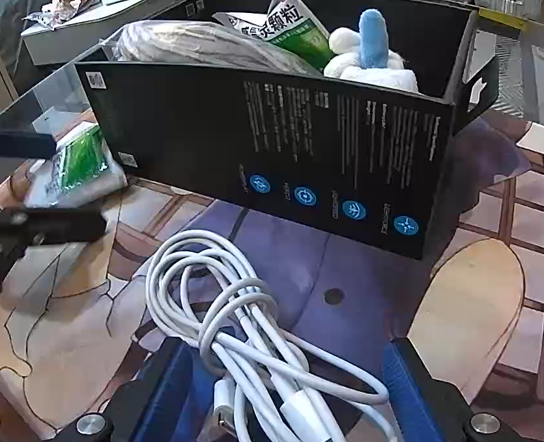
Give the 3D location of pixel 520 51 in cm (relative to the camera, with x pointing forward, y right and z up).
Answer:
(34.5, 26.6, 19.0)

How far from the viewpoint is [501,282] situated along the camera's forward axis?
0.481 feet

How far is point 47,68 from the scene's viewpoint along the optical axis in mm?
1236

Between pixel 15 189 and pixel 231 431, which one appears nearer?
pixel 231 431

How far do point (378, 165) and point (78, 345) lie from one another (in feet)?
0.46

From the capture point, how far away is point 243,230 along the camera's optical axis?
185 millimetres

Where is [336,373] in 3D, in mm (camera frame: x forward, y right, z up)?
(131, 22, -53)

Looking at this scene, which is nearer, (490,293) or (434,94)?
(490,293)

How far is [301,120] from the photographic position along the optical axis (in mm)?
140

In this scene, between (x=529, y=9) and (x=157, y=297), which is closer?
(x=157, y=297)

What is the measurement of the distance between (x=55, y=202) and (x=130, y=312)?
95 millimetres

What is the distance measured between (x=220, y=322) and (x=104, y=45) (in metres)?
0.16

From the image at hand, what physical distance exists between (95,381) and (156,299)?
4.3 cm

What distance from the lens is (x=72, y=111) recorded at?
31.6cm

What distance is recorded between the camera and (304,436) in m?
0.08

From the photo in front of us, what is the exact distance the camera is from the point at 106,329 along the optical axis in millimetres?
156

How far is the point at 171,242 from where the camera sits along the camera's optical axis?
0.17m

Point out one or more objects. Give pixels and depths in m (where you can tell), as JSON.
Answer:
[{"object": "box", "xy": [288, 161], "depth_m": 0.158}, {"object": "coiled white cable", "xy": [268, 364]}, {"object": "packet", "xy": [80, 168], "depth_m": 0.219}]
